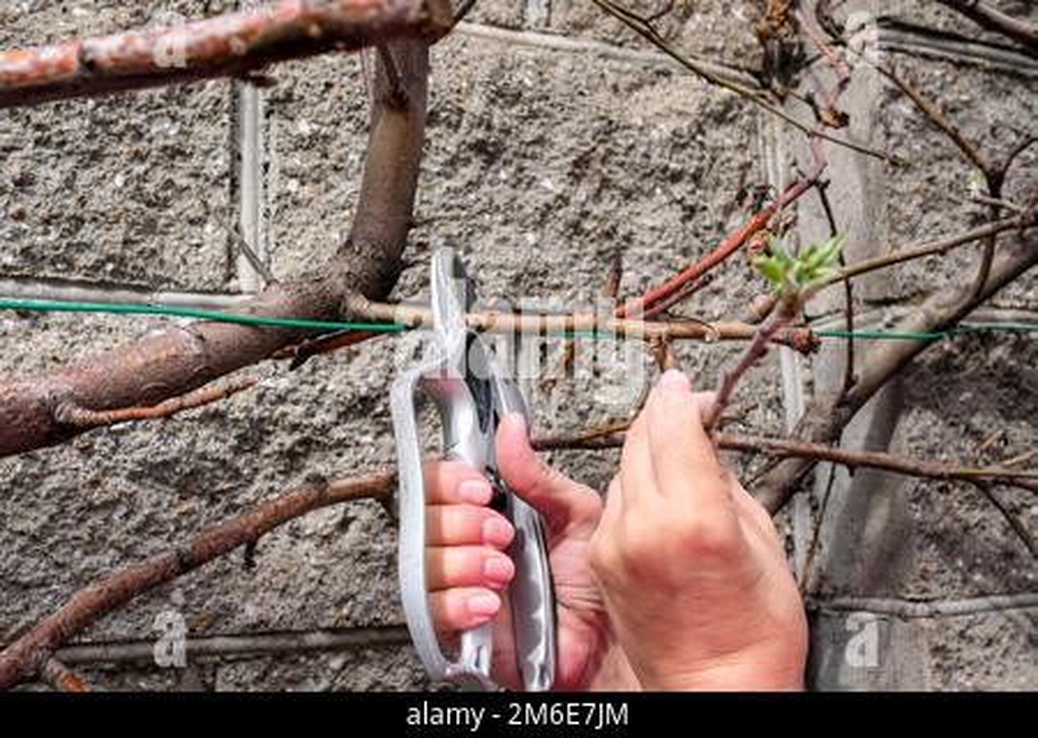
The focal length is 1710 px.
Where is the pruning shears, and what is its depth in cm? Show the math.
Pixel: (469, 443)
Edges: (437, 250), (492, 688)
Span in pixels = sqrt((492 - 437)**2 + (688 - 250)**2) = 441 px
True span ~ 20.0 cm
Distance from the camera = focal length * true span / span in pixels = 1710 * 20.0 / 441 = 77.6 cm
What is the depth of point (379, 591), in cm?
94.3
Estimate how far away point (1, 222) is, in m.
0.896
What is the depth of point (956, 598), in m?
1.021
